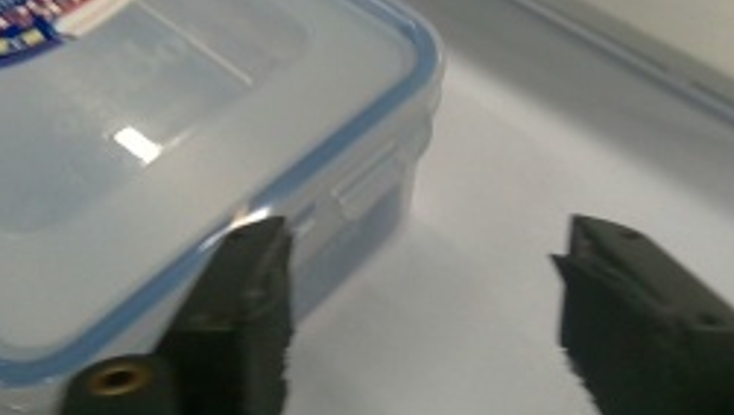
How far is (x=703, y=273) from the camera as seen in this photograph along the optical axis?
0.191 metres

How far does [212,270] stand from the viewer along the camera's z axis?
0.084 meters

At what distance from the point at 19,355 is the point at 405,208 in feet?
0.401

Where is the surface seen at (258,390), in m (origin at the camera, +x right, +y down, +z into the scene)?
(-0.013, 0.021, 0.073)

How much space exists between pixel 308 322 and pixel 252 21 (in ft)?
0.277

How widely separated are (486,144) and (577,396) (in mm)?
90

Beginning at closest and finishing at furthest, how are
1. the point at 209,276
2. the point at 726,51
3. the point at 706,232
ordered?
the point at 209,276, the point at 706,232, the point at 726,51

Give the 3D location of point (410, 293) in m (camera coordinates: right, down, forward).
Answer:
(0.013, 0.026, 0.189)

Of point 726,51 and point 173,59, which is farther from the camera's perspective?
point 726,51

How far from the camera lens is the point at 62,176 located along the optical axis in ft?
0.416

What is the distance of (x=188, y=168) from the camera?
0.129 m

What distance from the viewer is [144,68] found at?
14.2 centimetres

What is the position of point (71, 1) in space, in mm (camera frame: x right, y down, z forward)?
(-71, -49, 154)

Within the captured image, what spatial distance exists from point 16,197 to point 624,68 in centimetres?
20.9

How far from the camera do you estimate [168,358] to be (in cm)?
7.1

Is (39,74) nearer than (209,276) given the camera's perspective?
No

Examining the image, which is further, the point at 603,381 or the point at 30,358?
the point at 30,358

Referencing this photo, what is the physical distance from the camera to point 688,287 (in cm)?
7.7

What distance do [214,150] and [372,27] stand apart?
0.169ft

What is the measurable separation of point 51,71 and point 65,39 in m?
0.010

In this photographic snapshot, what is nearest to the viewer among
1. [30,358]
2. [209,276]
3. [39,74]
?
[209,276]

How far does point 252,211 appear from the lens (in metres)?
0.125

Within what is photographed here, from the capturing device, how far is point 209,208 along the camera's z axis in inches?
4.90
